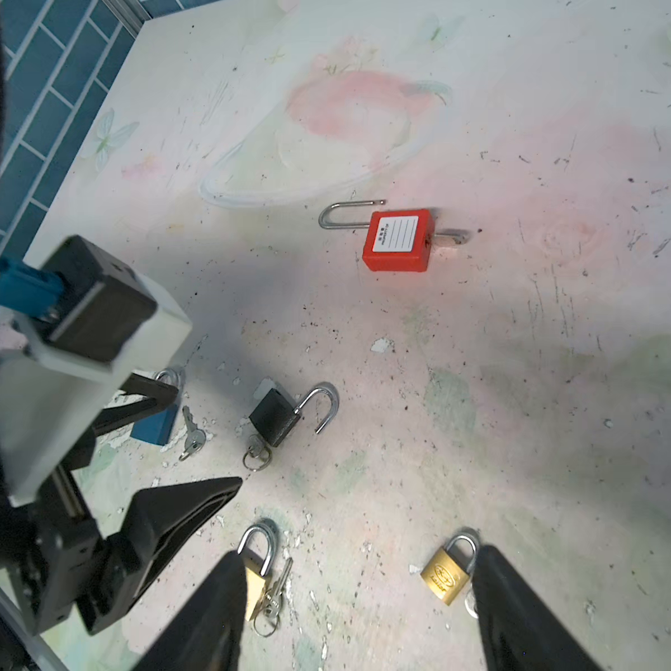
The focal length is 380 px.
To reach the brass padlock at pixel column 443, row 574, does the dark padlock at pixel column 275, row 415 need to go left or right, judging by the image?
right
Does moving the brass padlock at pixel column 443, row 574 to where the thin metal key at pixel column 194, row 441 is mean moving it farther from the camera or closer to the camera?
farther
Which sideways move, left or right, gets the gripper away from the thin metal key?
right
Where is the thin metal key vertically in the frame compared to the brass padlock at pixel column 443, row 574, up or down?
up
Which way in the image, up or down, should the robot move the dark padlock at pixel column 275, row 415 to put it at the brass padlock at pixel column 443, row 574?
down
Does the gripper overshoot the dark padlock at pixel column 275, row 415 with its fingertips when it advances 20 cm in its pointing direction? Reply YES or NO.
YES
